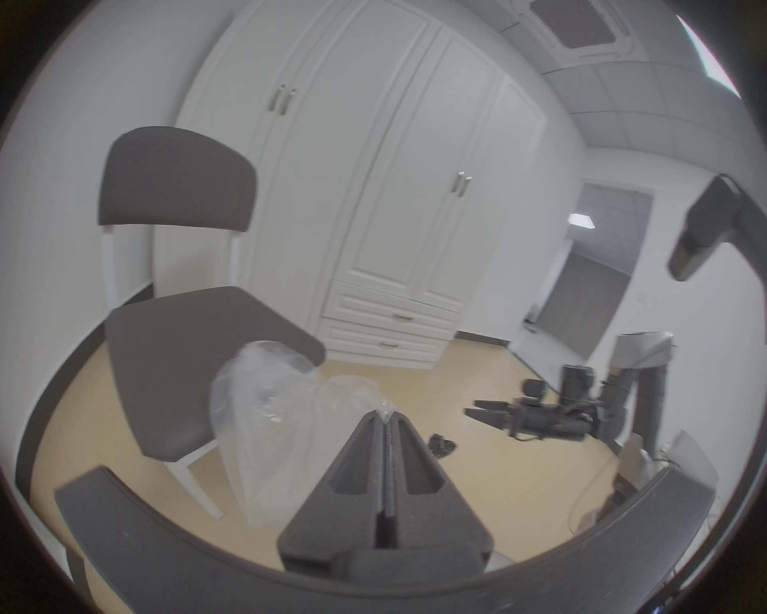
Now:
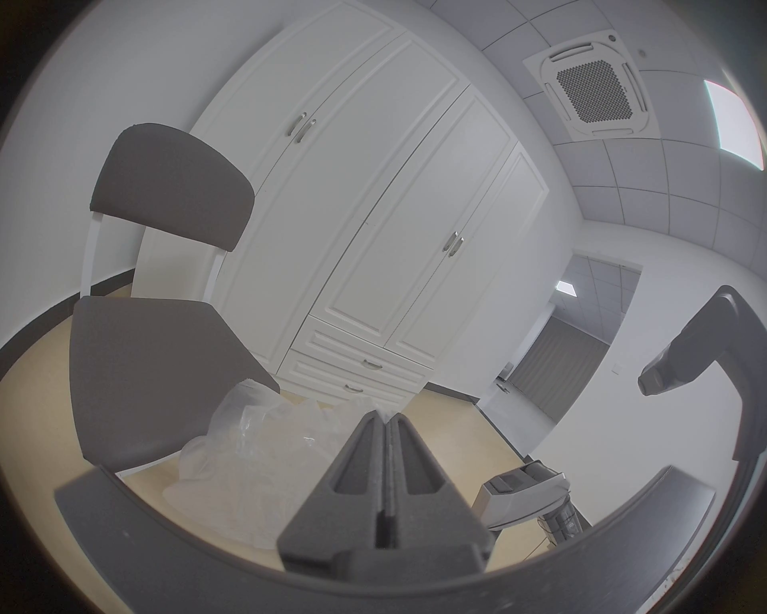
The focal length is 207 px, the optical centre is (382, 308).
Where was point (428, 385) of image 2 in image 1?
[458, 333]
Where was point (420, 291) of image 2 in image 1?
[437, 236]
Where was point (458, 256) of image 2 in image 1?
[467, 197]
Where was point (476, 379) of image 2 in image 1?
[504, 323]
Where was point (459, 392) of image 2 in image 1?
[489, 337]
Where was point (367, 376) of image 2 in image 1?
[399, 330]
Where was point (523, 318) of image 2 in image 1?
[543, 255]
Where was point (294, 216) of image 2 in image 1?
[298, 187]
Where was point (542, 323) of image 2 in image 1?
[562, 259]
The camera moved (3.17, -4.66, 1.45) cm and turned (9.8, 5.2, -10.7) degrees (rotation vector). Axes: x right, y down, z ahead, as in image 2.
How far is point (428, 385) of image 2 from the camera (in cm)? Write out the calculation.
In image 1: (458, 333)
Lens distortion: small
Corrected for the turn = (458, 333) rotated by (-9.8, -5.2, 10.7) degrees = (431, 381)
Parallax in y = 381 - 385 = -4 px, too small to triangulate
Depth: about 199.8 cm
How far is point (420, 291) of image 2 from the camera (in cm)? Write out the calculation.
In image 1: (437, 236)
Lens distortion: small
Corrected for the turn = (437, 236) rotated by (-9.8, -5.2, 10.7) degrees = (424, 284)
Parallax in y = 284 - 291 = -7 px, too small to triangulate
Depth: about 95.9 cm
